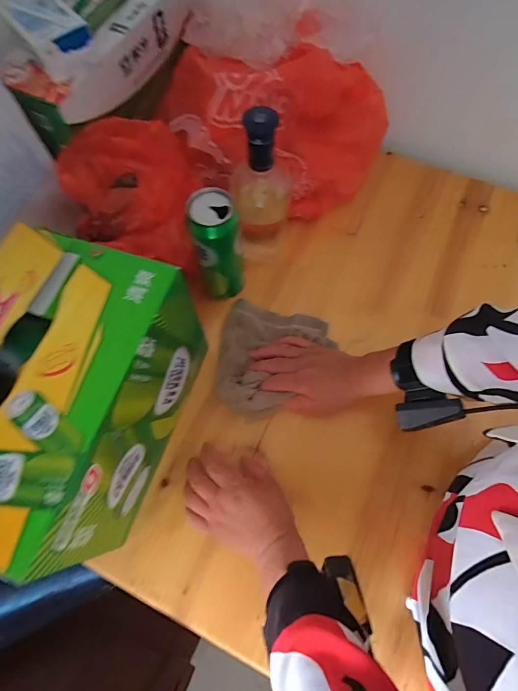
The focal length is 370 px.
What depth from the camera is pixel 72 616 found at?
71.2 centimetres

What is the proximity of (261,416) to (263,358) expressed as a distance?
0.080 metres

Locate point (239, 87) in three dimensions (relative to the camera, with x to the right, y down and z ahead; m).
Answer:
(-0.024, -0.308, 0.446)

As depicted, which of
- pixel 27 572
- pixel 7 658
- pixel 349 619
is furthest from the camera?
pixel 7 658

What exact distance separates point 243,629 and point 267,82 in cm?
63.5

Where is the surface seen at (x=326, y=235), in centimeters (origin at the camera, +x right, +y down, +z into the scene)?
(11.1, -18.0, 61.2)

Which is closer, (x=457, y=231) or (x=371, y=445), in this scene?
(x=371, y=445)

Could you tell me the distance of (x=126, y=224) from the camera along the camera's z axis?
1.534 ft

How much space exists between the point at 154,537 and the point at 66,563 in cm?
15.0

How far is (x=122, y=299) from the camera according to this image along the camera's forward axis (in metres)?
0.338

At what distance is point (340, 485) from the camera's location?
0.483 metres

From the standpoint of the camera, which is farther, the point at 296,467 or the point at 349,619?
the point at 296,467

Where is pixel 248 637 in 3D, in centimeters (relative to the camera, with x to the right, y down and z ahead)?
(-1.2, 32.4, 41.5)

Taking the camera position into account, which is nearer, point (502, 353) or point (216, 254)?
point (502, 353)

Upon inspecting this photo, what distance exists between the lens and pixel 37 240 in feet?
1.129

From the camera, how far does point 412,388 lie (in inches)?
17.16

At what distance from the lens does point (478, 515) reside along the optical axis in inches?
9.99

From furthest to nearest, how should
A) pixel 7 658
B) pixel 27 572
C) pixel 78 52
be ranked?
pixel 7 658 > pixel 78 52 > pixel 27 572

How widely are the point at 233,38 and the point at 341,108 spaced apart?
160 millimetres

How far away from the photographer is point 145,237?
1.564ft

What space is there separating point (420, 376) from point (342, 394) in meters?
0.098

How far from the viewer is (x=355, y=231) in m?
0.615

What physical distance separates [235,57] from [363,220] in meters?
0.295
